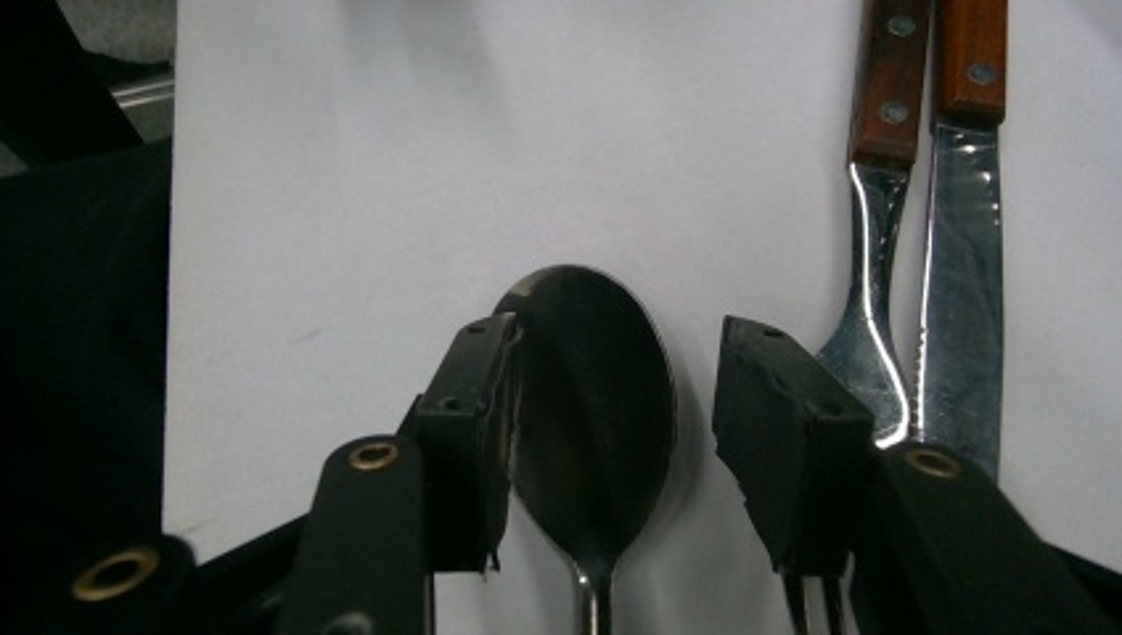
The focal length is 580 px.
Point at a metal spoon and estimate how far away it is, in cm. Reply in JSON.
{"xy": [594, 437], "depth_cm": 8.6}
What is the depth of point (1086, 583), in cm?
5.4
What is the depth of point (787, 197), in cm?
13.0
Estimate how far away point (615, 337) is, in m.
0.090
